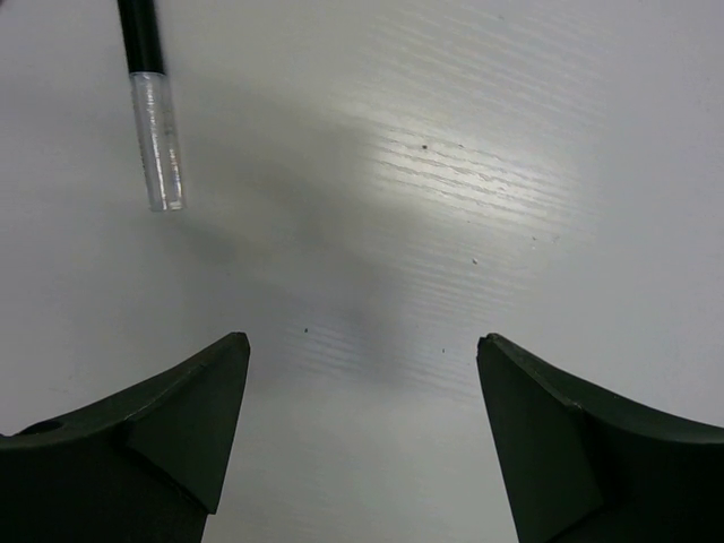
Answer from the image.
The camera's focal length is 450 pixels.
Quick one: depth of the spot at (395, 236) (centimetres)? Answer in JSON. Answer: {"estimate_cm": 21.0}
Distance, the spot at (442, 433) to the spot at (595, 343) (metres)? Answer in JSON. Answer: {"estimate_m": 0.093}
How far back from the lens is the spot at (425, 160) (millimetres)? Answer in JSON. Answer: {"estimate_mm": 202}
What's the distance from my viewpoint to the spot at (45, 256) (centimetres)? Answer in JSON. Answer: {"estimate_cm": 20.3}
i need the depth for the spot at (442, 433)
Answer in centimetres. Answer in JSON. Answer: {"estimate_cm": 23.8}
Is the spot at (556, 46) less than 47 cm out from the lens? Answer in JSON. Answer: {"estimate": true}
